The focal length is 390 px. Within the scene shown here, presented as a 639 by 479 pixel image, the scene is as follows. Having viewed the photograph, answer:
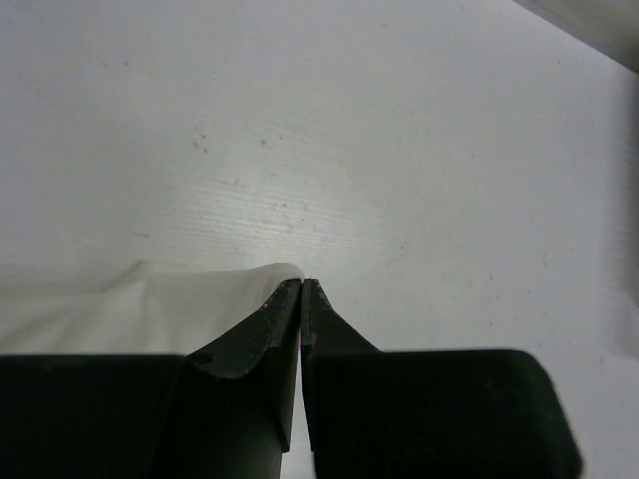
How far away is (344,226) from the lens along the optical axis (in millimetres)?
287

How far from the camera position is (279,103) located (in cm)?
26.7

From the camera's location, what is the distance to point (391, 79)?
1.009 feet

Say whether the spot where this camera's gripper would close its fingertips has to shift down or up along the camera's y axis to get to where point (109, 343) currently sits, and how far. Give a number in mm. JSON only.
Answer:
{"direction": "down", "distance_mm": 40}

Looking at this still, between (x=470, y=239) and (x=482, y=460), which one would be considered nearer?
(x=482, y=460)

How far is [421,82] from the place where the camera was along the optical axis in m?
0.32

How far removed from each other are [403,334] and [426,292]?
40 mm

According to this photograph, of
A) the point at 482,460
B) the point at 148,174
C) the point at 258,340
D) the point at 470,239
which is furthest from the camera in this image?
the point at 470,239

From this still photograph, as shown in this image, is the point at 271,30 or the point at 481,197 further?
the point at 481,197

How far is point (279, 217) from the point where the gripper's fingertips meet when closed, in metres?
0.12

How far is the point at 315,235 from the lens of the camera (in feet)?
0.91

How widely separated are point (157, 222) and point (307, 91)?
0.451ft

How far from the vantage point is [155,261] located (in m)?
0.23

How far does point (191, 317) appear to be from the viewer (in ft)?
0.79

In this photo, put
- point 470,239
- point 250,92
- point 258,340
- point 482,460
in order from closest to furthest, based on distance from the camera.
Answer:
point 482,460 → point 258,340 → point 250,92 → point 470,239

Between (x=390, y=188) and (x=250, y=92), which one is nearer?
(x=250, y=92)

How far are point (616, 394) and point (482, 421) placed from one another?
0.54 metres

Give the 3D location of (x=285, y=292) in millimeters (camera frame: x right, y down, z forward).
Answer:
(-9, 15, 126)

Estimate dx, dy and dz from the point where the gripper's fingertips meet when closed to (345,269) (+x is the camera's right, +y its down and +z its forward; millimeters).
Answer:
(30, 2, 137)

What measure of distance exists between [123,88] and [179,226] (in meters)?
0.09

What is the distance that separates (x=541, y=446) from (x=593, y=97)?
519mm

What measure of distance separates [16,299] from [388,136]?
10.44 inches

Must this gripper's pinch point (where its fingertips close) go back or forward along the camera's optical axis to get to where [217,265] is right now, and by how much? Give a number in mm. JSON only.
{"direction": "forward", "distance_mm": 98}

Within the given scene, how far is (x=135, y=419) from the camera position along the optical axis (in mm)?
31

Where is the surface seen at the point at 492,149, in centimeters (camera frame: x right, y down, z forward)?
(16.5, -8.8, 35.4)

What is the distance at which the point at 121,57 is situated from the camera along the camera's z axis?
22.5 cm

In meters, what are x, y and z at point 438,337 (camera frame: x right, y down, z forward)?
(0.105, 0.077, 0.322)
